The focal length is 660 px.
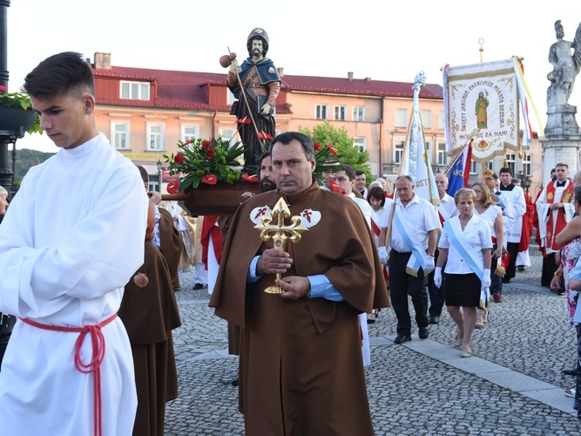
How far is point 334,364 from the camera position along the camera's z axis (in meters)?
3.81

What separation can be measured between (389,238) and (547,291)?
5.19 meters

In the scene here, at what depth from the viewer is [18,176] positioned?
134ft

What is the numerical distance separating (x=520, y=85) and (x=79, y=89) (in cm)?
1209

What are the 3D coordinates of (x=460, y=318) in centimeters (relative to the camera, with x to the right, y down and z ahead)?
(203, 120, 793)

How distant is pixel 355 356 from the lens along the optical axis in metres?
3.94

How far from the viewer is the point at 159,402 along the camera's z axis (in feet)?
15.1

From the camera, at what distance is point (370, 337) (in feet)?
28.7

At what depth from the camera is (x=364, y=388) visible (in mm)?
3913

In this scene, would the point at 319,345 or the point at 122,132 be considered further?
the point at 122,132

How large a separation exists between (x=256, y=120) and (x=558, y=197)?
8228 mm

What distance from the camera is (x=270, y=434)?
12.5 feet

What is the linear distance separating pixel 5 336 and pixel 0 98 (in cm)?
251

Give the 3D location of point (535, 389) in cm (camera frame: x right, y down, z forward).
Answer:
(226, 158, 614)

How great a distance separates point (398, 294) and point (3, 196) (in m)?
4.88

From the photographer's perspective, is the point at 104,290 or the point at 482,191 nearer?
the point at 104,290

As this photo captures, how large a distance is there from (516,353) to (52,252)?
638cm

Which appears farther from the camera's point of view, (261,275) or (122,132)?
(122,132)

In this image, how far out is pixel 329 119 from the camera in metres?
49.3

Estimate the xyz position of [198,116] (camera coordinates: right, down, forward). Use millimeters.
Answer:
(-6318, -6944, 45135)

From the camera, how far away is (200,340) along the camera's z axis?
27.8ft

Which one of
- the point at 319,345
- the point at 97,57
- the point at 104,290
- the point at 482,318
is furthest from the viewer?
the point at 97,57

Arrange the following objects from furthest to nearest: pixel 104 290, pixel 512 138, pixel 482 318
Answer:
pixel 512 138 > pixel 482 318 > pixel 104 290
